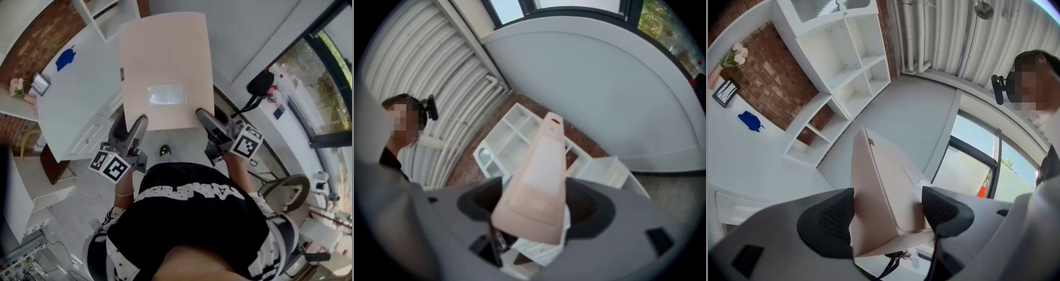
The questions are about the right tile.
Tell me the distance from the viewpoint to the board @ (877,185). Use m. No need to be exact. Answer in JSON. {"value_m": 0.08}
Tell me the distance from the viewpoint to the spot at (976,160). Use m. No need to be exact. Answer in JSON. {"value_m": 0.97}
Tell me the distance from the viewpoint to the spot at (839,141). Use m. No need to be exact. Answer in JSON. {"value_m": 1.13}
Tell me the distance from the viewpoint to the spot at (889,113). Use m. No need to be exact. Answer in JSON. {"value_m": 1.15}
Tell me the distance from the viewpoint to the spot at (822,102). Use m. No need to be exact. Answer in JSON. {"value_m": 0.53}
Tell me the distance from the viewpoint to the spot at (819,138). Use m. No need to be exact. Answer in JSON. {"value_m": 0.76}
